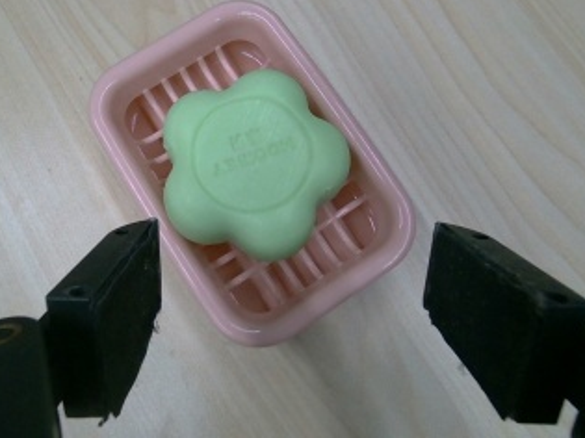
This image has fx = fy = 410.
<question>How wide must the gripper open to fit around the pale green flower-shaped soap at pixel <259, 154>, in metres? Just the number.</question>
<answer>0.062</answer>
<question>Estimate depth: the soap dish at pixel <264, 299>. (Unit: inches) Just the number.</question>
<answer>6.2</answer>
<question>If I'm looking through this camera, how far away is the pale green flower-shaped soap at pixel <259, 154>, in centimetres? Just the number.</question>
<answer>12.9</answer>
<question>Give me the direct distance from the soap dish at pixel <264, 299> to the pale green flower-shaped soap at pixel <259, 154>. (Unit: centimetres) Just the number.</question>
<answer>5.9</answer>
